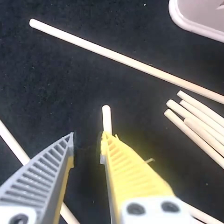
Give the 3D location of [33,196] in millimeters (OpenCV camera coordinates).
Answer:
(-30, 32, 79)

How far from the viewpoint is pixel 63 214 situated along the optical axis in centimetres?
13.7

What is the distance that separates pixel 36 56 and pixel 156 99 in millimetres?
94

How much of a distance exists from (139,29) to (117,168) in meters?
0.112

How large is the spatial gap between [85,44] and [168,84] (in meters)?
0.069

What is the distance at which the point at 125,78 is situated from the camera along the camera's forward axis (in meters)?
0.158

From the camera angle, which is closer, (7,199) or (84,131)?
(7,199)

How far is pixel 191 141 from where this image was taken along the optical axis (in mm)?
157

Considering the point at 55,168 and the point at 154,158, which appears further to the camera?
the point at 154,158

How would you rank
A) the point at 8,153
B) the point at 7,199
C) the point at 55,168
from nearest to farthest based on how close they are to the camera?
the point at 7,199 < the point at 55,168 < the point at 8,153

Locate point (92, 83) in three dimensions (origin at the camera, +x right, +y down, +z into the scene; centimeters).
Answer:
(-1.4, -2.1, 15.4)

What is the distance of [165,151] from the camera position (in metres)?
0.153

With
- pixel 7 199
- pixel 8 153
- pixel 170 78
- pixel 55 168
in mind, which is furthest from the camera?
pixel 170 78

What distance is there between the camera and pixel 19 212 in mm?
67

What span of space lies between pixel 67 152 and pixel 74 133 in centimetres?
3.5

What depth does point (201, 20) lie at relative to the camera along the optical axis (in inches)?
6.33

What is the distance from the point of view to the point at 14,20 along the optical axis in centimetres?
15.2

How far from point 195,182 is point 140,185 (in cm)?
7.8

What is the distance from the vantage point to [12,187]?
8.4 cm

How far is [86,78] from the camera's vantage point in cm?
15.4

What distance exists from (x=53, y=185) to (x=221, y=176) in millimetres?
122

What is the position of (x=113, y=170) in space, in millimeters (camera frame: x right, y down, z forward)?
(1, 28, 103)
